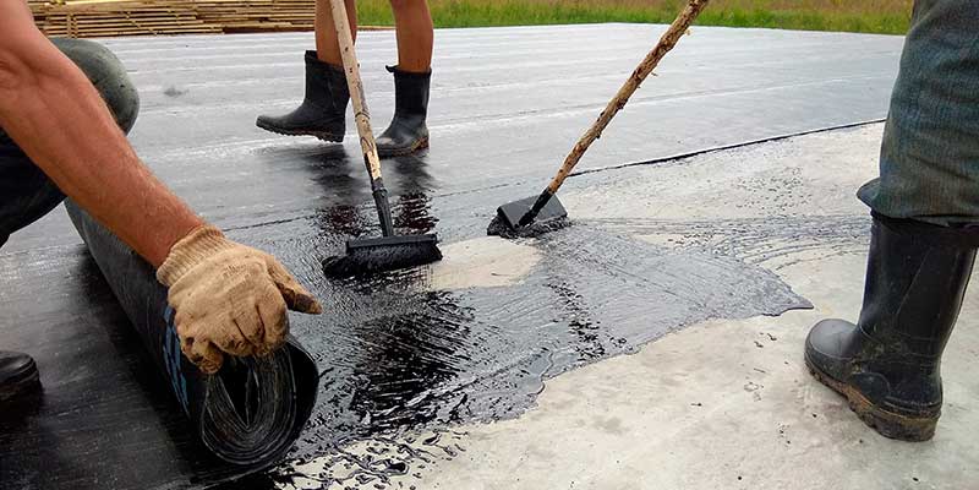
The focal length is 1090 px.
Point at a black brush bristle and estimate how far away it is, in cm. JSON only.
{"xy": [383, 255], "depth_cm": 250.0}
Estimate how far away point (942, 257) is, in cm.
186.2
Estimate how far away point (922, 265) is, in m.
1.883
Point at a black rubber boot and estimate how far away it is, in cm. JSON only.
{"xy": [316, 105], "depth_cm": 359.1}
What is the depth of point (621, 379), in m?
2.040
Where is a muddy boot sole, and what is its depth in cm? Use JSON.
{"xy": [878, 413], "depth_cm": 192.3}
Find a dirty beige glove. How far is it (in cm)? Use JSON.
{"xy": [229, 298], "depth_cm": 163.1}
